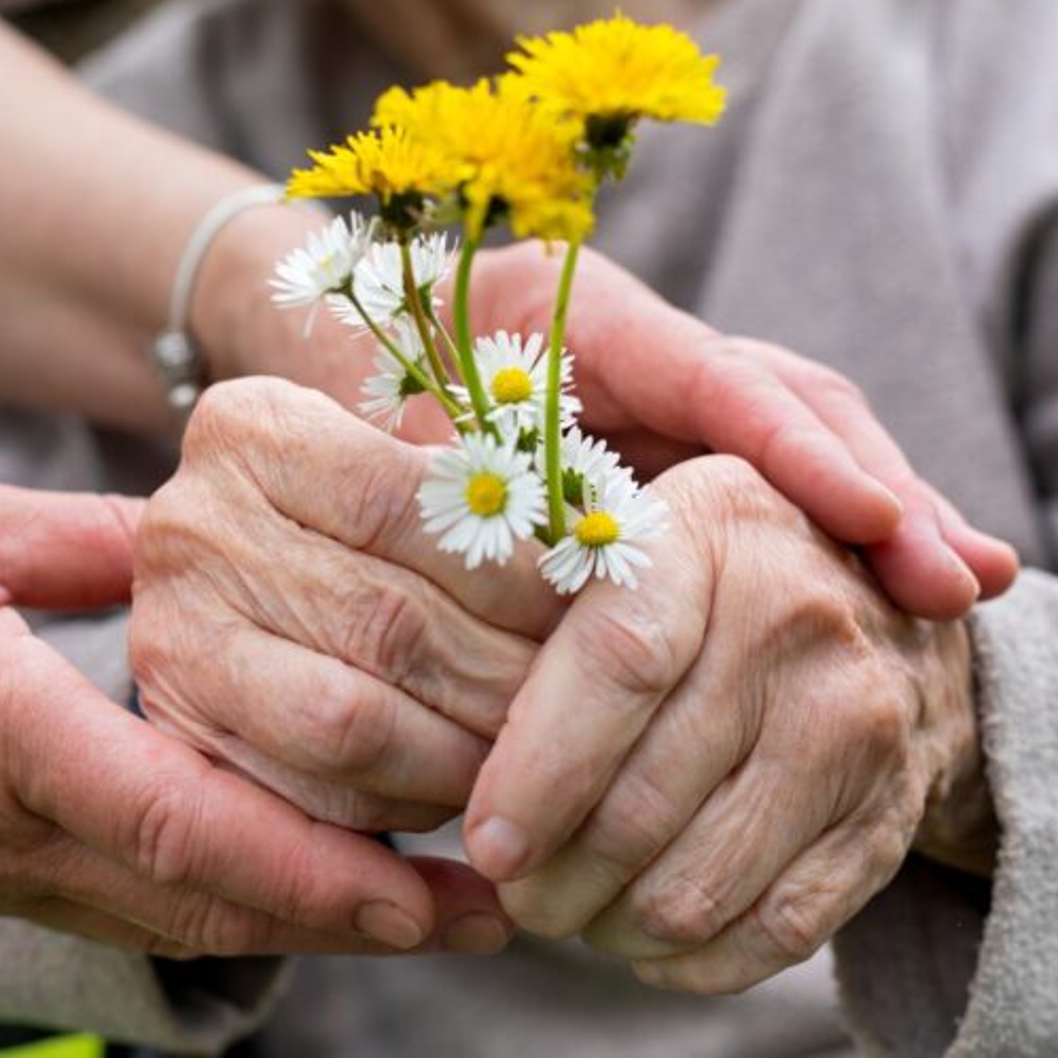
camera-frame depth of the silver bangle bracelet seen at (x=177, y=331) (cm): 68
